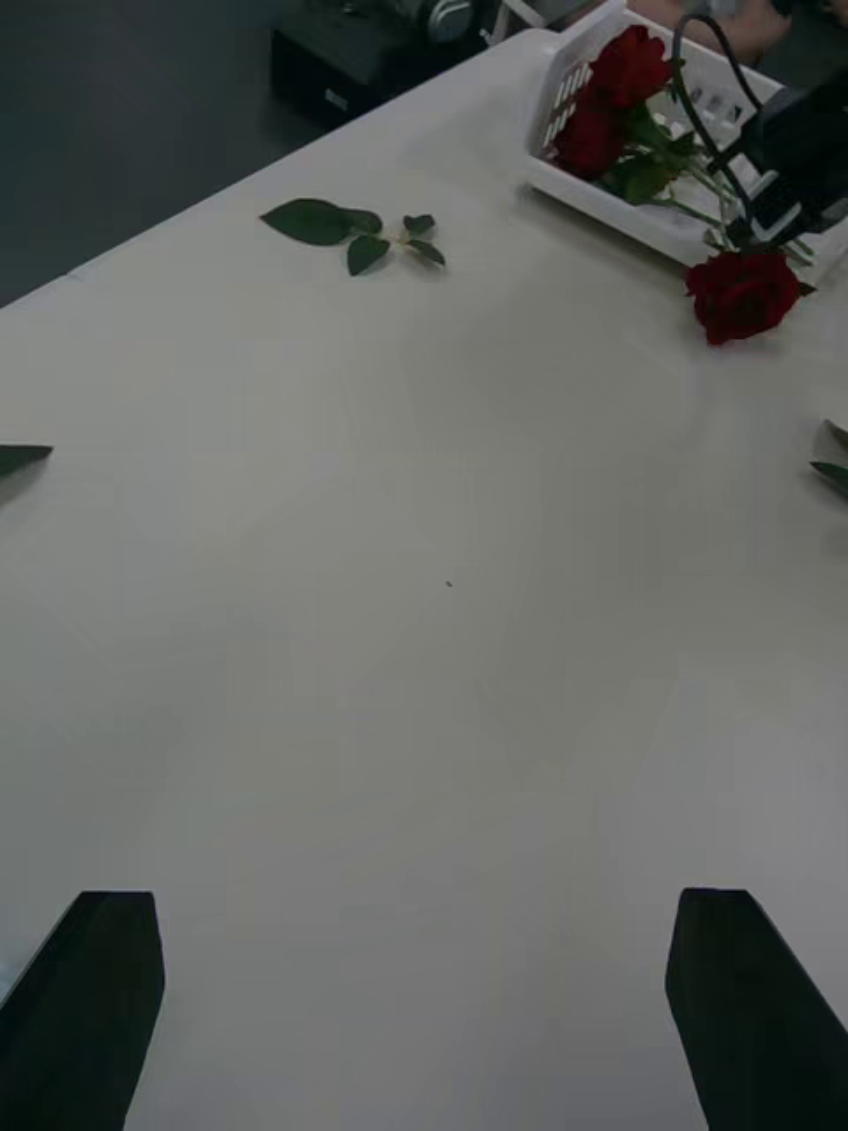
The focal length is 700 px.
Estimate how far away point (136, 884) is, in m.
0.304
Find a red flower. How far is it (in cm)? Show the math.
Pixel: (744, 292)
Edge pixels: (730, 253), (760, 333)
Size in the image = √((760 − 730)² + (333 − 253)²) = 85 px
Real size ≈ 7.6 cm
Depth = focal length × real size ÷ size in the image = 700 × 7.6 ÷ 85 = 62.6 cm
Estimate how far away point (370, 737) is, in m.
0.364
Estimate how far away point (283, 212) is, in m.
0.592
